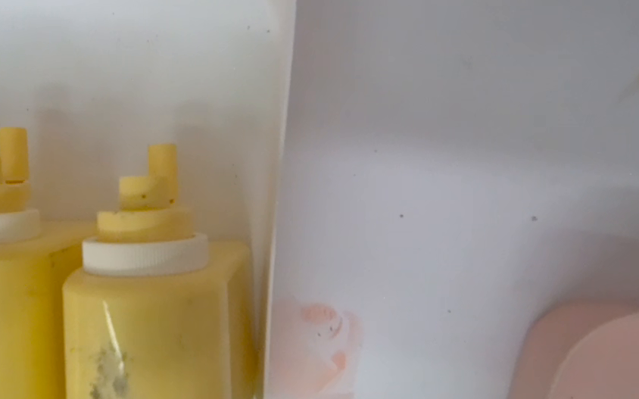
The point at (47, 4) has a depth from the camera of nineteen centimetres.
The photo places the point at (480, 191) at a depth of twenty centimetres.
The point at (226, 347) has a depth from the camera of fourteen centimetres.
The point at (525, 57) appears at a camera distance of twenty centimetres.
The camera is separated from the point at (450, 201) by twenty centimetres.
